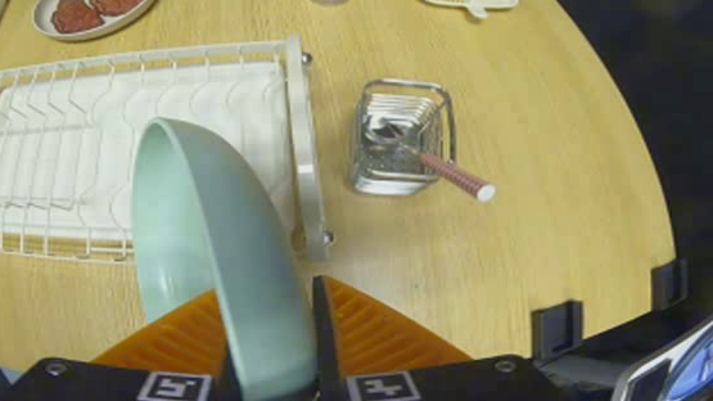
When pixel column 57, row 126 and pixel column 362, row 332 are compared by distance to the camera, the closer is pixel column 362, row 332.
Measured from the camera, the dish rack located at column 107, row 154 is 31.0 centimeters away.
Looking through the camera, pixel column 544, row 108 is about 43.3 centimeters away.
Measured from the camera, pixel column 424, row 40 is 43.4 centimeters away.
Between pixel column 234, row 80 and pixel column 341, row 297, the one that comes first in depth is pixel column 341, row 297.
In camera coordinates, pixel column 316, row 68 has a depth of 39.5 centimeters.
